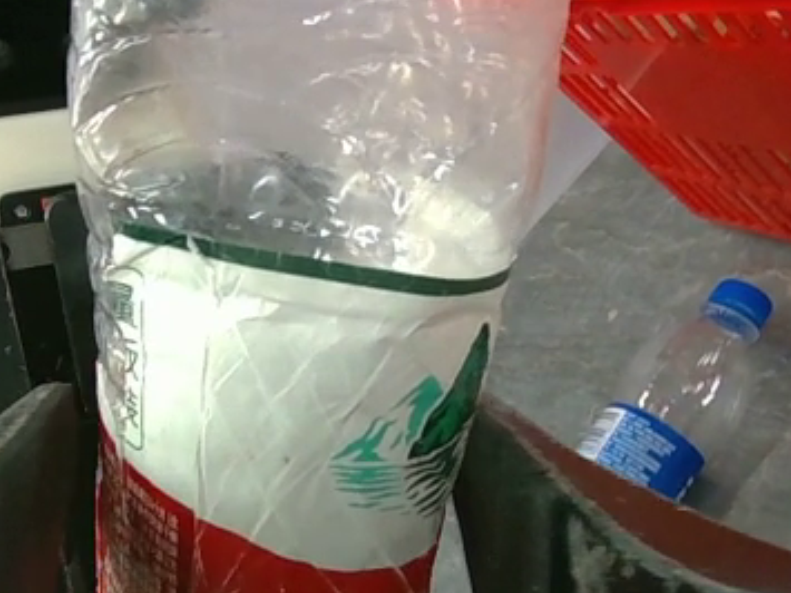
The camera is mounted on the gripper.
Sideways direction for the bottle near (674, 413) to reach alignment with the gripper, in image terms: left.
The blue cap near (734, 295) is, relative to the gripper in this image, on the right.
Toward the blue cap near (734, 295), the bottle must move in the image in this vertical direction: up.
